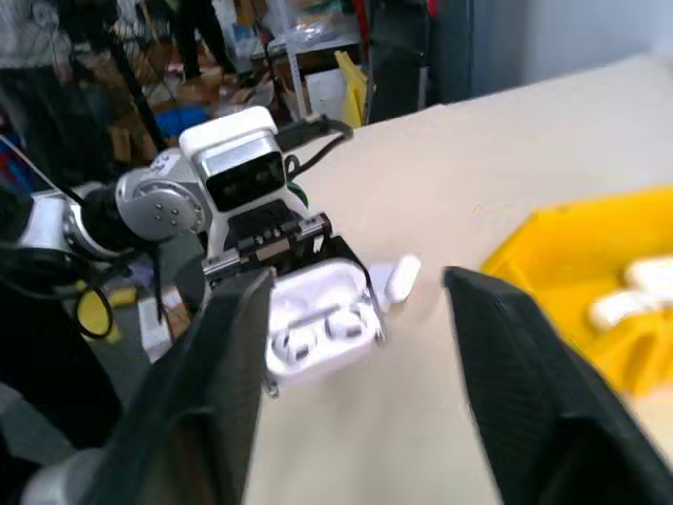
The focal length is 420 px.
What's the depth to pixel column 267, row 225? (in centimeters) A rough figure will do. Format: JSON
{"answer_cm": 23}
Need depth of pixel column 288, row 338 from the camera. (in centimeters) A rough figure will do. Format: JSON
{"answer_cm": 16}
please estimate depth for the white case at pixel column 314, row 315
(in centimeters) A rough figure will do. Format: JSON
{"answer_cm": 17}
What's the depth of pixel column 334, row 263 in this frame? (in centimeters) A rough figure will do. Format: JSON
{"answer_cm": 18}
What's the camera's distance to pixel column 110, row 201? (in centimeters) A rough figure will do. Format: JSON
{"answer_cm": 30}
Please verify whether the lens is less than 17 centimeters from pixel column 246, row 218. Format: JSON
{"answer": false}
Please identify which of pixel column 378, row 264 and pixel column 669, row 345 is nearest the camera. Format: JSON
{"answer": "pixel column 669, row 345"}
